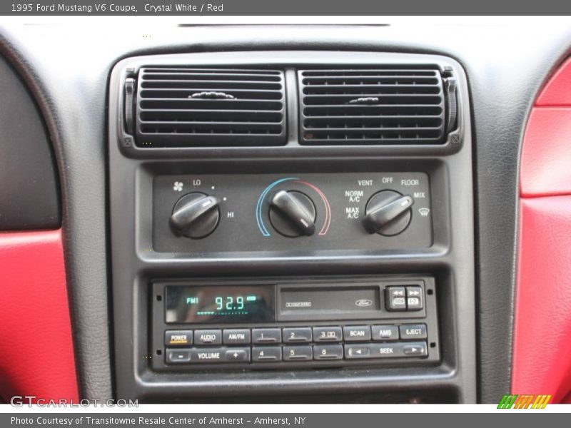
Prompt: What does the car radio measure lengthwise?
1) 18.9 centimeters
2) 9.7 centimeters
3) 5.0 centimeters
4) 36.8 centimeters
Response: 1) 18.9 centimeters

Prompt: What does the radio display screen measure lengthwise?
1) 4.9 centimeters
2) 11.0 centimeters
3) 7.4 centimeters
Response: 3) 7.4 centimeters

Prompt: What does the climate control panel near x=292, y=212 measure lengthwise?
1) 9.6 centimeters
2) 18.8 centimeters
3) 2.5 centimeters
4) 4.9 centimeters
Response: 2) 18.8 centimeters

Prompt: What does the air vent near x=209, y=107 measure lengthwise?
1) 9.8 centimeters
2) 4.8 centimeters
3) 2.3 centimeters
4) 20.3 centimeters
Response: 1) 9.8 centimeters

